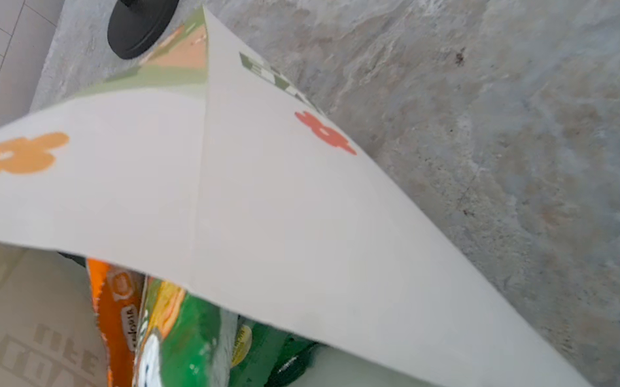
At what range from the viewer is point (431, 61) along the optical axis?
1.022ft

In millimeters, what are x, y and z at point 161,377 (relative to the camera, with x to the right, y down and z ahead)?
(-32, 37, 90)

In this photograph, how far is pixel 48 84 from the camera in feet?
1.985

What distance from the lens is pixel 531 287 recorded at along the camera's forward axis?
0.248 meters

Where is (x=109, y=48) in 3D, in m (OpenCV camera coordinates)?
(-0.264, -0.181, 0.536)

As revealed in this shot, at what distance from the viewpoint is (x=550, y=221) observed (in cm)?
25.4

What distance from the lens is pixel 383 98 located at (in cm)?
31.9

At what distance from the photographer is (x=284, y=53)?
14.83 inches

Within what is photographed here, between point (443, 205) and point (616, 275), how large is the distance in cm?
7.5

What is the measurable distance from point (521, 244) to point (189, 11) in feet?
1.238

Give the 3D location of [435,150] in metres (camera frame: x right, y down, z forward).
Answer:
(0.068, -0.023, 0.291)

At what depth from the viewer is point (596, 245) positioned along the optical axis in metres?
0.243

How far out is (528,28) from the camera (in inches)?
11.47

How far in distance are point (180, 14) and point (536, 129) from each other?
36.5cm

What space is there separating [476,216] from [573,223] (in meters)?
0.039

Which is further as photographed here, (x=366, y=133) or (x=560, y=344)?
(x=366, y=133)

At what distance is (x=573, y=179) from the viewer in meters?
0.256

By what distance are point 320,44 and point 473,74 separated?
11.5cm

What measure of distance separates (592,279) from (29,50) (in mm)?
772
